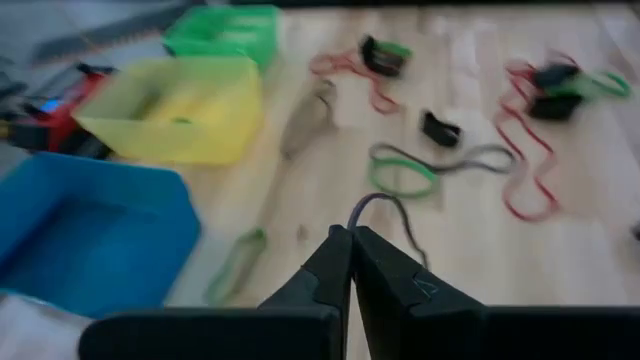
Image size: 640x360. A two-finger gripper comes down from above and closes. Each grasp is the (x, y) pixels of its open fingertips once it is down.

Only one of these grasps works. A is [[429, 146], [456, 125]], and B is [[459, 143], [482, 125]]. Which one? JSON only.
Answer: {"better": "A", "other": "finger_hits_object"}

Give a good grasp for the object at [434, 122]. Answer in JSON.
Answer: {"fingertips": [[410, 127], [470, 139]]}

